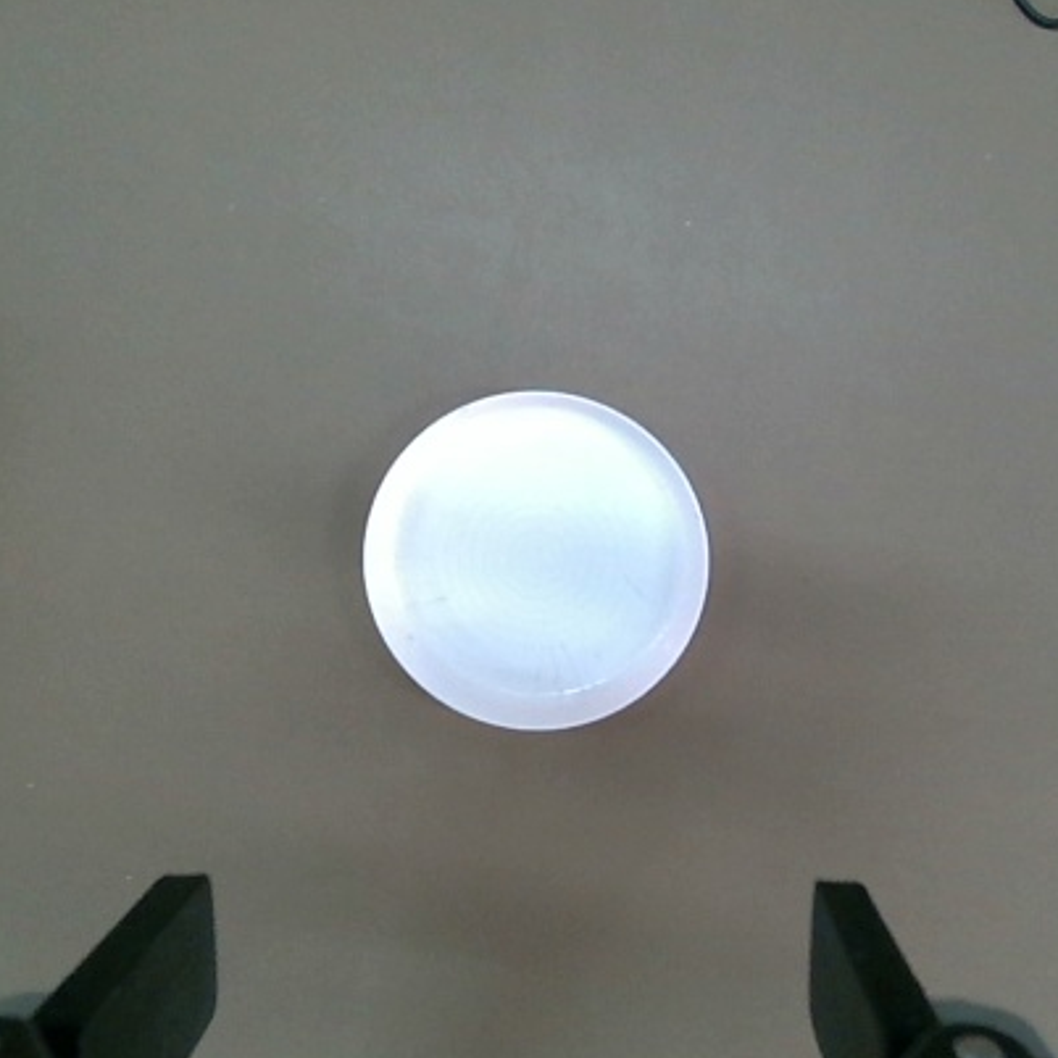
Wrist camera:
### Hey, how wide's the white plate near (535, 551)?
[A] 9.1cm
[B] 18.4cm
B

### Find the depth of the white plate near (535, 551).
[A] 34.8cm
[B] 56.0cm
B

